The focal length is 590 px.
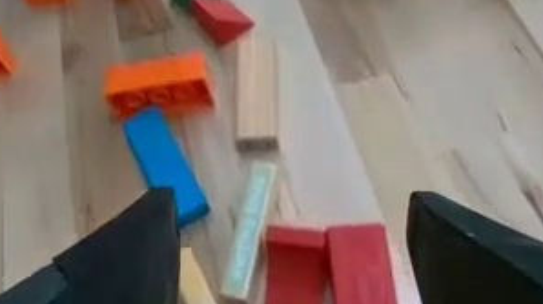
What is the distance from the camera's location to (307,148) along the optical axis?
1.192ft

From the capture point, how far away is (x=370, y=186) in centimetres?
34.7

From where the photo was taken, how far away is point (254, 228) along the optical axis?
1.045ft

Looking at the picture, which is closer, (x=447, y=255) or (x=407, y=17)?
(x=447, y=255)

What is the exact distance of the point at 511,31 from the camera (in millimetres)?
388

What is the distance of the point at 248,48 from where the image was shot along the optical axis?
0.388 meters

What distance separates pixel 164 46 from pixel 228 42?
1.80 inches

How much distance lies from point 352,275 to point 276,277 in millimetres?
42

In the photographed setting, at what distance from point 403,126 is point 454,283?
28.0cm

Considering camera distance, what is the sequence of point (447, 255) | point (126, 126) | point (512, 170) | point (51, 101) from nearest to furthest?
point (447, 255) < point (512, 170) < point (126, 126) < point (51, 101)

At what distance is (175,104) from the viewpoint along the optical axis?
38.6 centimetres

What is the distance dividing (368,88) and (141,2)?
0.185 meters

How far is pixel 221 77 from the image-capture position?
1.301 ft

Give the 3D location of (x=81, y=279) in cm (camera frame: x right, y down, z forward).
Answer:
(-2.3, 1.5, 7.0)

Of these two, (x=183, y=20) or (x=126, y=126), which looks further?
(x=183, y=20)

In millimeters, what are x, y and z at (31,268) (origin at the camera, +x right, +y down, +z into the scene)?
(-141, 68, 344)

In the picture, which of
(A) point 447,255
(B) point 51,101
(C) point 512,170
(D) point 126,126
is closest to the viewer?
(A) point 447,255

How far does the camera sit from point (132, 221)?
0.293 feet

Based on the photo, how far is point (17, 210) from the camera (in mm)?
363

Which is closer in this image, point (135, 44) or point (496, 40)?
point (496, 40)

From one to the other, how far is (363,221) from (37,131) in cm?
22.2

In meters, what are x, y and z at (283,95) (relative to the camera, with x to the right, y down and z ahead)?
(0.007, -0.037, 0.384)

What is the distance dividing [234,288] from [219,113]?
12.3 centimetres
